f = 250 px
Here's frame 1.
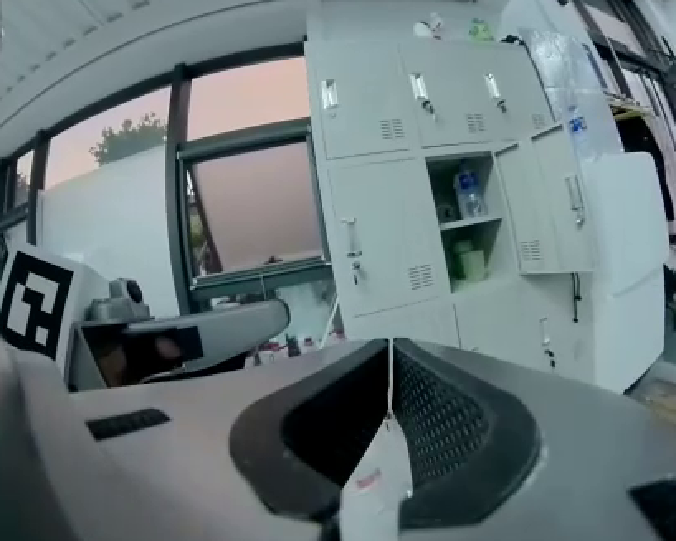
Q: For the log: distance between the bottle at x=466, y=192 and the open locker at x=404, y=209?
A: 316 millimetres
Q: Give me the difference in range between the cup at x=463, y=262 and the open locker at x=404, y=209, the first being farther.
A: 129 millimetres
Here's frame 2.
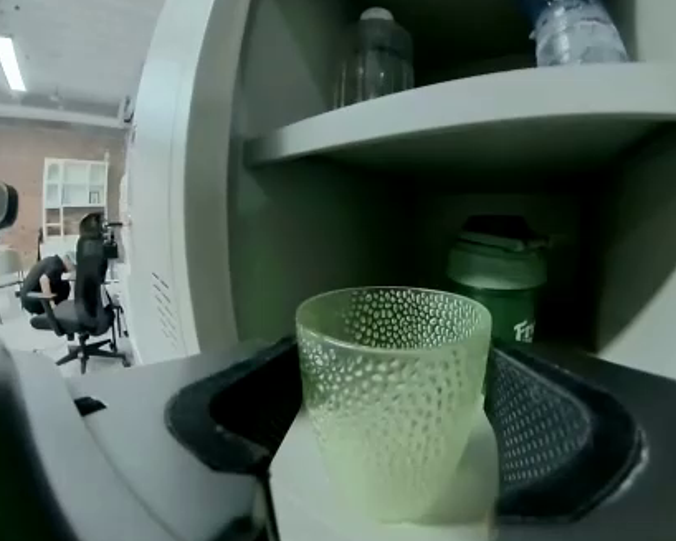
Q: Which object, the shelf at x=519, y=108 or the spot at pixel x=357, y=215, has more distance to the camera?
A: the spot at pixel x=357, y=215
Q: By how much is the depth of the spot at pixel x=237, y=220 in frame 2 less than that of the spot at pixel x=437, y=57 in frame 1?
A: 413 millimetres
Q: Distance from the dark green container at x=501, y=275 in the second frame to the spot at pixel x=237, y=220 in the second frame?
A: 205 millimetres
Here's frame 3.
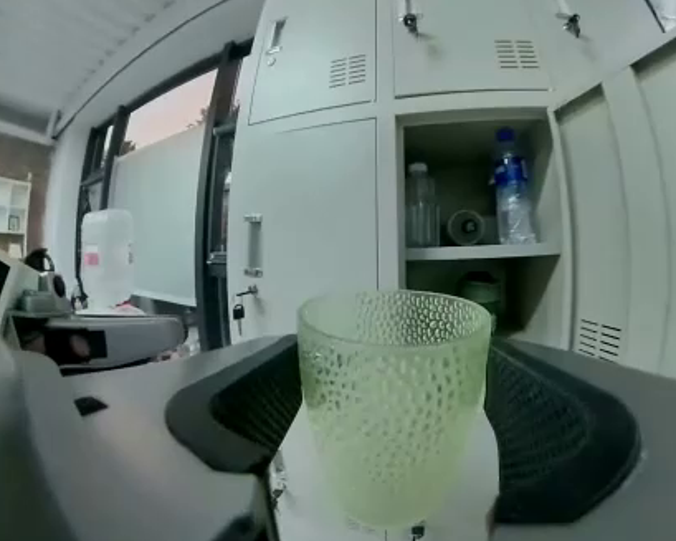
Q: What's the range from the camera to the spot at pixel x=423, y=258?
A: 386 millimetres
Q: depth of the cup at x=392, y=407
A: 74 millimetres
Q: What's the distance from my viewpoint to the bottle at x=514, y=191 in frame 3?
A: 367 millimetres
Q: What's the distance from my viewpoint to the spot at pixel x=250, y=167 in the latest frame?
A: 433 millimetres
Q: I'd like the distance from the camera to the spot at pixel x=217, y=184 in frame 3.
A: 1398 millimetres
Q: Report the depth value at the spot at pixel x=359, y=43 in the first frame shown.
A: 617 millimetres
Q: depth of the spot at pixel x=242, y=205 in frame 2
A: 194 millimetres
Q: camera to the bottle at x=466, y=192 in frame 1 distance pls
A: 781 millimetres
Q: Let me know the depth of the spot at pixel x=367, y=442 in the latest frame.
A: 80 millimetres
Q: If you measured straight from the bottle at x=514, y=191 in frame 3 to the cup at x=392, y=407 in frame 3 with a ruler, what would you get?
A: 459 millimetres
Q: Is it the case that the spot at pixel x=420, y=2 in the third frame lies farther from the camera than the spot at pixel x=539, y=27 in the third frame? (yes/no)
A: yes
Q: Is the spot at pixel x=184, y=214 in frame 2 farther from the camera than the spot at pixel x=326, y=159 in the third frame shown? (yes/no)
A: no
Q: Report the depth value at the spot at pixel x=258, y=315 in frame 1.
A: 163 millimetres
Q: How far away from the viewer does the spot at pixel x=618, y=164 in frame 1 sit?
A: 489 millimetres
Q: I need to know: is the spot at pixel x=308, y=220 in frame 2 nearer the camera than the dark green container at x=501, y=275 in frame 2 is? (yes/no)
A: no
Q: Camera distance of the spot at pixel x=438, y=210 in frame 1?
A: 870 millimetres
